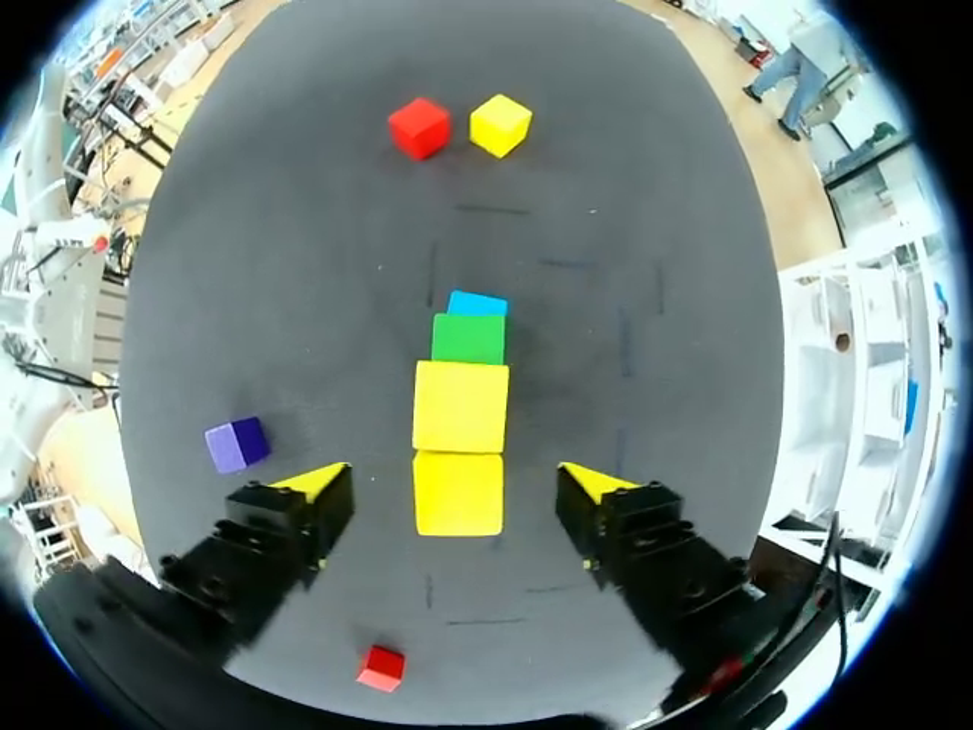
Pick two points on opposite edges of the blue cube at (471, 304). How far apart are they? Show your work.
True size ≈ 3.1 cm
Endpoints: (448, 300), (508, 311)
Apparent size = √((508 - 448)² + (311 - 300)²) = 61 px
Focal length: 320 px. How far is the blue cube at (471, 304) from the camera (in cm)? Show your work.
Depth = focal length × true size / apparent size = 320 × 3.1 / 61 = 16.3 cm
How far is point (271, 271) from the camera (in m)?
0.192
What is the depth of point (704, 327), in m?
0.198
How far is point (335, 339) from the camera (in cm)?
19.1
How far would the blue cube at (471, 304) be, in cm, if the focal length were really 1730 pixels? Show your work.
Depth = focal length × true size / apparent size = 1730 × 3.1 / 61 = 87.9 cm
